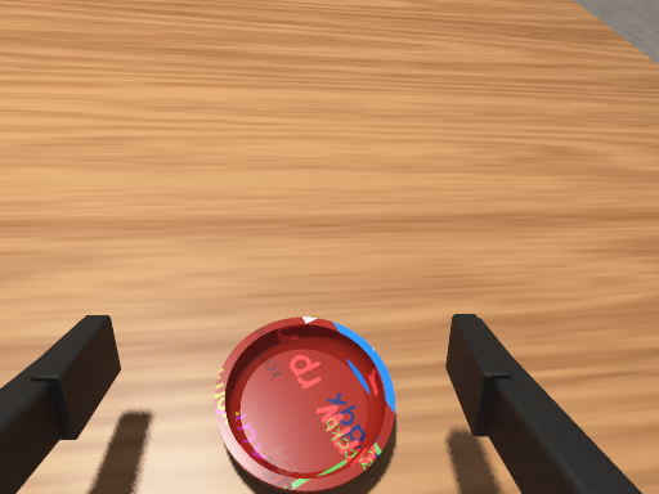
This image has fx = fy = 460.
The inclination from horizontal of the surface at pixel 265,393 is 0 deg.
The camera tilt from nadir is 43 deg.
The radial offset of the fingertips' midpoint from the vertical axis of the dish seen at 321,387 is 0.9 centimetres.
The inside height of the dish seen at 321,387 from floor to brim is 0.9 centimetres.
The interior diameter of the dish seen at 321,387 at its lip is 5.0 centimetres.
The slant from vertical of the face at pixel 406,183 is 90 deg.
